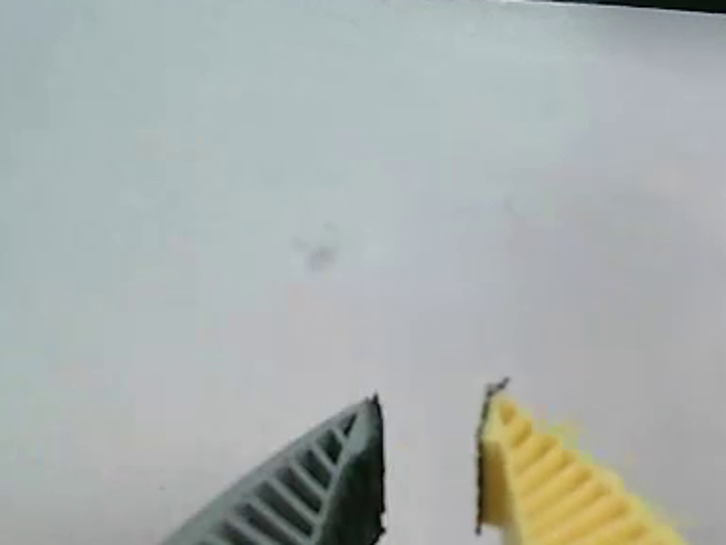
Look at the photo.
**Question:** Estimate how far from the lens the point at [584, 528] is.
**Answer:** 0.102 m

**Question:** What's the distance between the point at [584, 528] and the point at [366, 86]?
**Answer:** 0.310 m

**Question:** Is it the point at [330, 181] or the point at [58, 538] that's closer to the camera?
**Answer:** The point at [58, 538]

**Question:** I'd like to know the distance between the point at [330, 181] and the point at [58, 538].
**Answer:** 0.163 m

